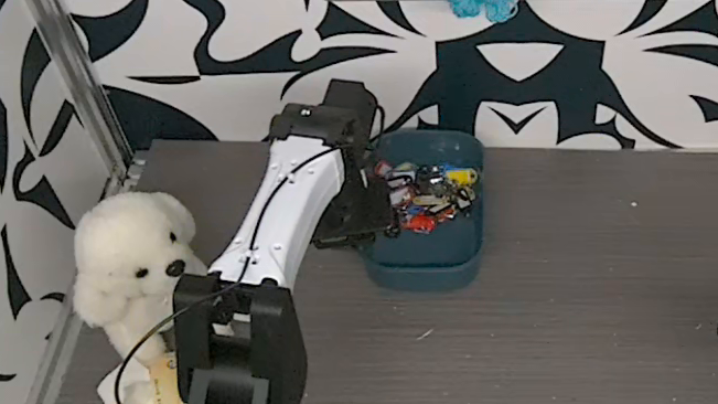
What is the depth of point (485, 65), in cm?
115.8
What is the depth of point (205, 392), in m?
0.677
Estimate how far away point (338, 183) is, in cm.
79.7
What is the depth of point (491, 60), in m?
1.149
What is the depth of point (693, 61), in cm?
116.0
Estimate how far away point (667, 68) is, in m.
1.163
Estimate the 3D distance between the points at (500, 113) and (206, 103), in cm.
42.0
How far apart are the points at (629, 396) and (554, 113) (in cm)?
44.4
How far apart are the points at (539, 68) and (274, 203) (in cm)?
55.1
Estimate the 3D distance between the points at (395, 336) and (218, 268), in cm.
40.0
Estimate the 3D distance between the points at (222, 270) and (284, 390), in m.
0.109
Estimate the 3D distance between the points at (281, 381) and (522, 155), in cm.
65.1
